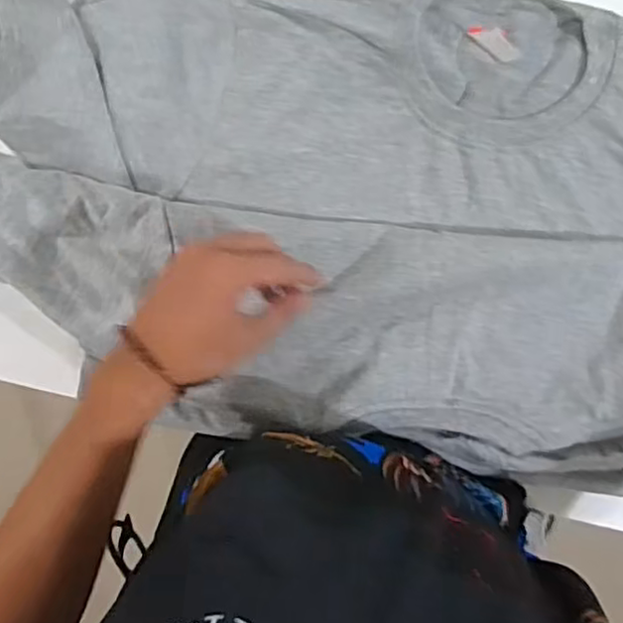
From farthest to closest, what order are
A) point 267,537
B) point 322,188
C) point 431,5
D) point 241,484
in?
point 322,188 > point 431,5 > point 241,484 > point 267,537

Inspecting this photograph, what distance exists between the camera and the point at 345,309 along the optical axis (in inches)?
21.07

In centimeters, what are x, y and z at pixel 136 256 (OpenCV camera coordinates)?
(-13.9, -4.4, 52.0)

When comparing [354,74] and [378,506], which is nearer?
[378,506]

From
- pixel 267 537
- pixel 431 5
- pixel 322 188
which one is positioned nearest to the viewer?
pixel 267 537

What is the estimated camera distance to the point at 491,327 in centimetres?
54.7

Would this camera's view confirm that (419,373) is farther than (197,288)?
Yes

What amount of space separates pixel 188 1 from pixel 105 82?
0.092m

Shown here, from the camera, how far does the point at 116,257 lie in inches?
20.41

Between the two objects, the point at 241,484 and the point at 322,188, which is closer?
the point at 241,484

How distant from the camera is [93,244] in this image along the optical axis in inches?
20.50

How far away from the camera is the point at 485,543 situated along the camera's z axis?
1.346ft

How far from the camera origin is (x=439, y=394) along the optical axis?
543 millimetres

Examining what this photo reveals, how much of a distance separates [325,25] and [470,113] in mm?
135

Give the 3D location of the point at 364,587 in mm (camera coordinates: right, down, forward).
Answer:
(26, 137, 331)

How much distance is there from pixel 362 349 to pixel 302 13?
0.265m

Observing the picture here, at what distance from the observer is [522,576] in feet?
1.282

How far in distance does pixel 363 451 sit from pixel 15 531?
0.750ft

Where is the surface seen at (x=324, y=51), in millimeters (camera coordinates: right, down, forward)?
(10, -205, 517)

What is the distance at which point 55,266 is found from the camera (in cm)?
51.8

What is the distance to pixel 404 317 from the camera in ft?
1.752

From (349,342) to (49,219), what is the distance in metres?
0.256

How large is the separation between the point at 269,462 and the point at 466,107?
12.60 inches
